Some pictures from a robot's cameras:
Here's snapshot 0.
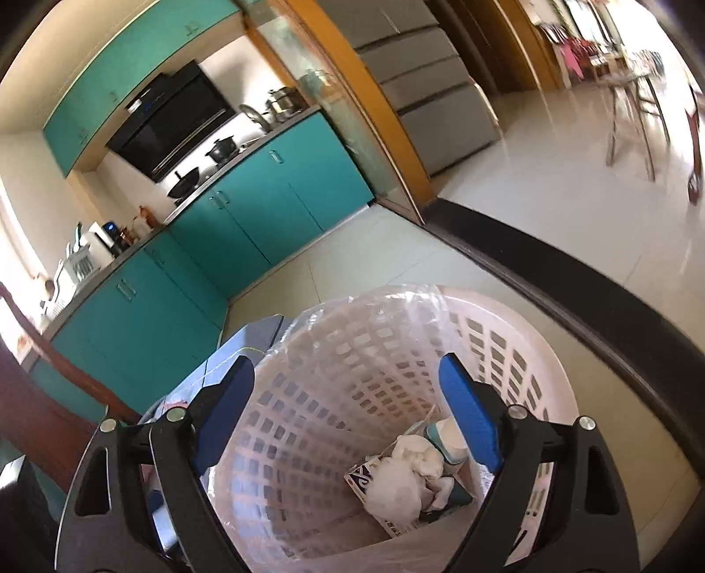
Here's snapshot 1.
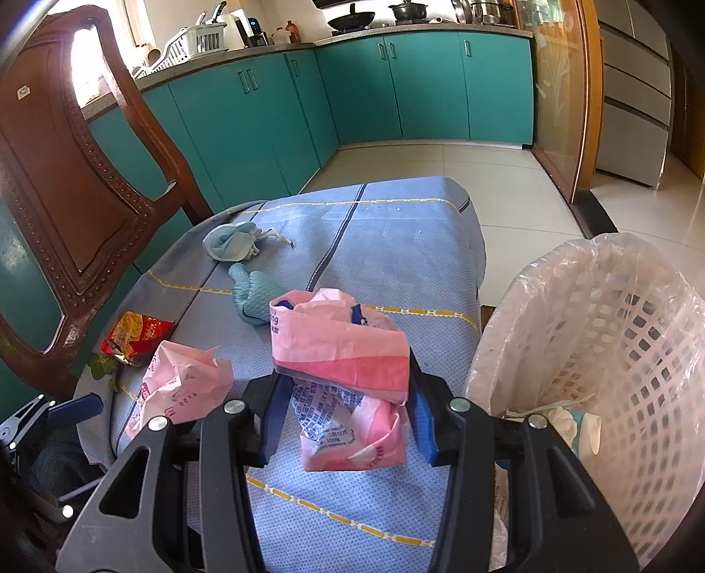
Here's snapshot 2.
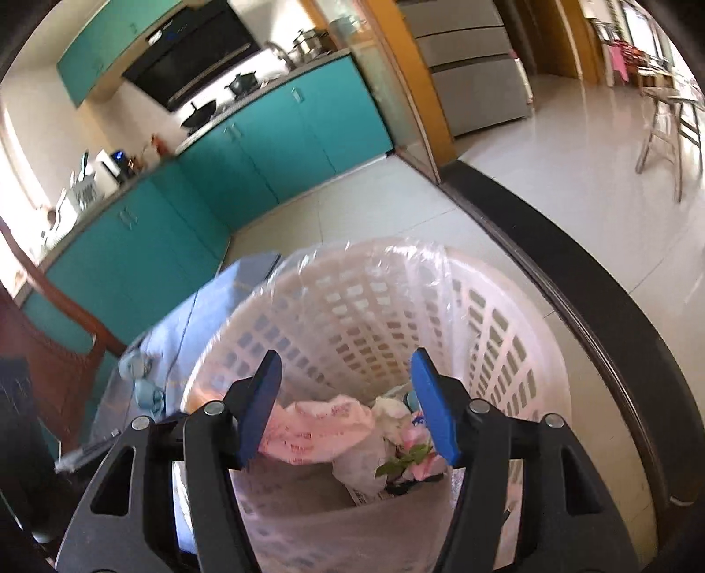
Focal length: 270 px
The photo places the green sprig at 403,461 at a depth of 21.9 centimeters.
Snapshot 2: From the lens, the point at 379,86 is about 116.3 centimeters away.
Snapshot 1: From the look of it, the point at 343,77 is 127.1 centimeters from the camera.
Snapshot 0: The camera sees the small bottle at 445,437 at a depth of 24.4 centimeters.
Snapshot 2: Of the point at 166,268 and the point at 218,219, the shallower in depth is the point at 166,268.
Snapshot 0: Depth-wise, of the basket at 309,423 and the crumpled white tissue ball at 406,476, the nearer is the crumpled white tissue ball.
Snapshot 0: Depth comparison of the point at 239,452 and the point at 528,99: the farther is the point at 528,99.
